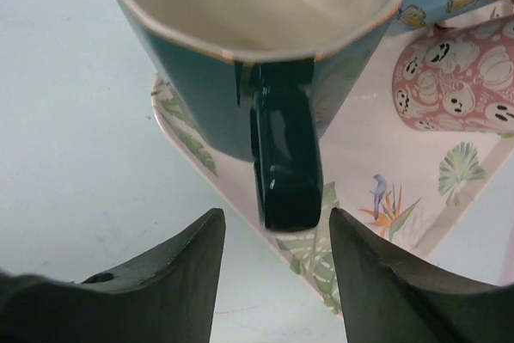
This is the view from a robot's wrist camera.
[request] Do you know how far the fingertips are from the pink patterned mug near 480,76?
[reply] Roughly 187 mm
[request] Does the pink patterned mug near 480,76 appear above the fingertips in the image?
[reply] Yes
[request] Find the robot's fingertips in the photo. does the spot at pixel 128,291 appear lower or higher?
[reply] Lower
